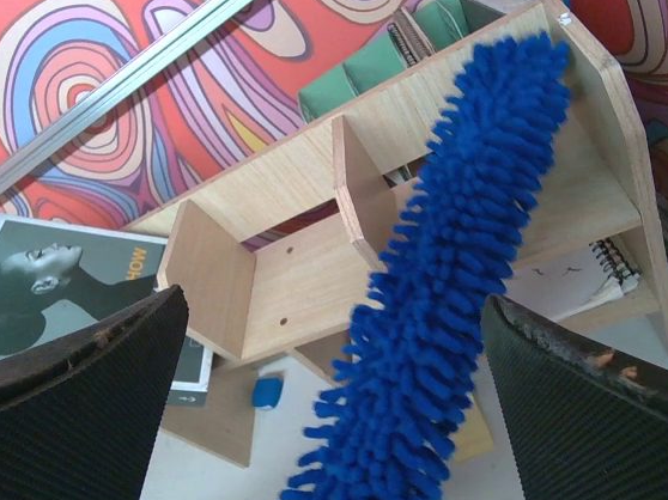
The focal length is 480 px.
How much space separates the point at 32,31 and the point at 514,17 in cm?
61.7

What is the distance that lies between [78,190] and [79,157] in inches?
2.60

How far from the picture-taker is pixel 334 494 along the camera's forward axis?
253 mm

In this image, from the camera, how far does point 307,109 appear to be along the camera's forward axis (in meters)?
0.731

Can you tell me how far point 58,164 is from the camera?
29.81 inches

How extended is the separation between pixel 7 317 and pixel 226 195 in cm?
22.6

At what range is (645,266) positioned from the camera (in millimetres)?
394

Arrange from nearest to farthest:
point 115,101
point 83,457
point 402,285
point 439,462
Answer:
point 83,457 → point 439,462 → point 402,285 → point 115,101

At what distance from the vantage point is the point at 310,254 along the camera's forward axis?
51.1 centimetres

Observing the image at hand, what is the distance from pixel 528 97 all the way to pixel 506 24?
0.085 meters

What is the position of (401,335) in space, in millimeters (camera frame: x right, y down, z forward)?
(39, 50, 276)

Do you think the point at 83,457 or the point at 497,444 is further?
the point at 497,444

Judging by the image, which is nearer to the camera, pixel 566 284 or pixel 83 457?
pixel 83 457

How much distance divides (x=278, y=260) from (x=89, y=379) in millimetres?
444

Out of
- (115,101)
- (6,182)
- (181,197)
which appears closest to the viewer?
(181,197)

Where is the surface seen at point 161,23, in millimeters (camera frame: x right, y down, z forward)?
(-238, -312, 648)

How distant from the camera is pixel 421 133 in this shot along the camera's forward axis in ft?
1.434

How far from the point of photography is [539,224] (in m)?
0.374

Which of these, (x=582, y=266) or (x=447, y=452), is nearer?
(x=447, y=452)

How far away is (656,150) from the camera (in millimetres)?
560

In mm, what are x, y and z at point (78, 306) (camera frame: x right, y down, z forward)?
(-242, 54, 450)

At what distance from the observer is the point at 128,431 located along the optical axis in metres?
0.110

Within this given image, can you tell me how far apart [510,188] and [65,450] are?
0.923 ft
